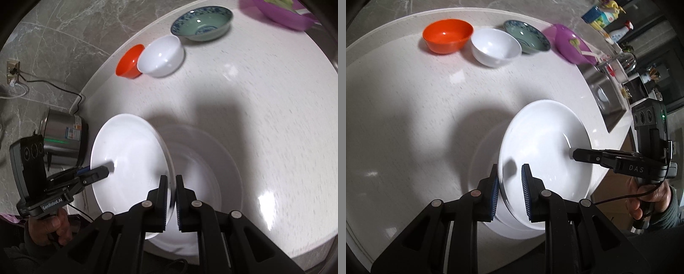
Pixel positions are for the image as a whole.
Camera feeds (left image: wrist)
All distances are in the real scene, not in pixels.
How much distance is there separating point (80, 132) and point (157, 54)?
370 millimetres

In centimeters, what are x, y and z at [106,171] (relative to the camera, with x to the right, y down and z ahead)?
(-10.1, 4.1, 18.4)

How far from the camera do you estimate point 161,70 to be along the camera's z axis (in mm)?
220

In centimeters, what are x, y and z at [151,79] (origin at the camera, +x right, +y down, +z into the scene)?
(-4.2, -15.9, 27.4)

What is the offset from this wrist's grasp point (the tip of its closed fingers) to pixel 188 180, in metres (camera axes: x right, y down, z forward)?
(0.028, 0.014, 0.059)

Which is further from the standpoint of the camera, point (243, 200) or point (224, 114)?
point (224, 114)

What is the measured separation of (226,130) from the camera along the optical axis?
172 millimetres

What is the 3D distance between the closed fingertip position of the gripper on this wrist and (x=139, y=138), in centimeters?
7.6

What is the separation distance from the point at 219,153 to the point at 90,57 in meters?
0.47

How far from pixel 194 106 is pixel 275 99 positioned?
0.449ft

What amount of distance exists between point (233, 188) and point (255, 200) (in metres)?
0.04

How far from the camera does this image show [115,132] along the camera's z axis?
0.556ft

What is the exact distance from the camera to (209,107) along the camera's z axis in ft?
0.63

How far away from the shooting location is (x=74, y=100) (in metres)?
0.47

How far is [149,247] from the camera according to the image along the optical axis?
20.9 cm

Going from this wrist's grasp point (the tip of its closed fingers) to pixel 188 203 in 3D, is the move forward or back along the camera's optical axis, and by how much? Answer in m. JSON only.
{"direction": "back", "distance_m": 0.049}

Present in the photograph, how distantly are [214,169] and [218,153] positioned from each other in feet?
0.08

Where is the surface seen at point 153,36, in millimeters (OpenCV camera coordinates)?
(-45, -319, 272)

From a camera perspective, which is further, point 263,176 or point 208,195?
point 208,195

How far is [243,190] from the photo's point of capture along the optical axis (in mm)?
146

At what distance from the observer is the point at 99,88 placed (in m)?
0.44

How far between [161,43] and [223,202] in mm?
329

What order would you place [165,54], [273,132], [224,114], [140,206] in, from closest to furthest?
1. [140,206]
2. [273,132]
3. [224,114]
4. [165,54]

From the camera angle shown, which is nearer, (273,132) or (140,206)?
(140,206)

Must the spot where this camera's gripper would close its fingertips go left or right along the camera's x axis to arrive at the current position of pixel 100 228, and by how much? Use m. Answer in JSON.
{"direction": "left", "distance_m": 0.039}

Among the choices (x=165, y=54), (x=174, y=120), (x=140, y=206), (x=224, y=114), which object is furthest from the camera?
(x=165, y=54)

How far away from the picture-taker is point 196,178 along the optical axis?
182 millimetres
